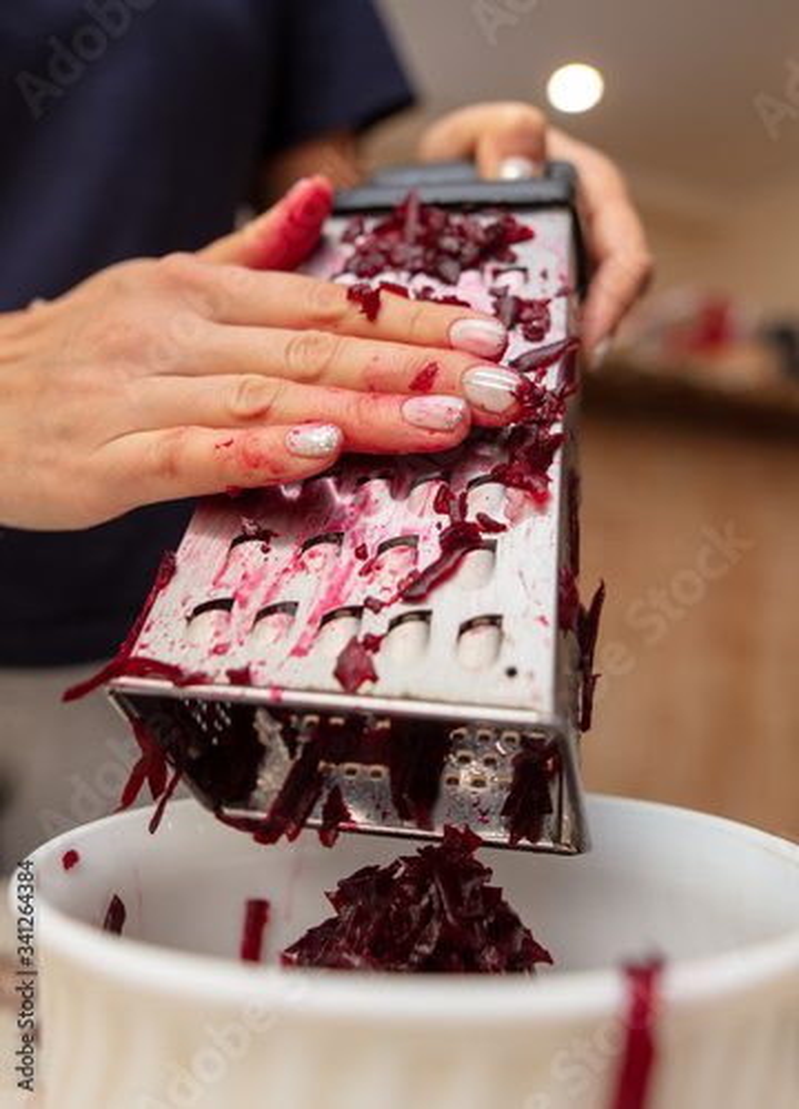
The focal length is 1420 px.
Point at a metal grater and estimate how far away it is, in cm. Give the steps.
Pixel: (349, 584)
Opposite edges: (309, 823), (555, 165)
Size in pixels = √((555 - 309)² + (823 - 165)²) = 702 px
Physical size ≈ 17.0 cm
Distance = focal length · physical size / size in pixels = 1420 · 17.0 / 702 = 34.4 cm
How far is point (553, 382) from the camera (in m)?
0.369
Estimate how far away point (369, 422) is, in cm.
36.2
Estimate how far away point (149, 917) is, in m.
0.362
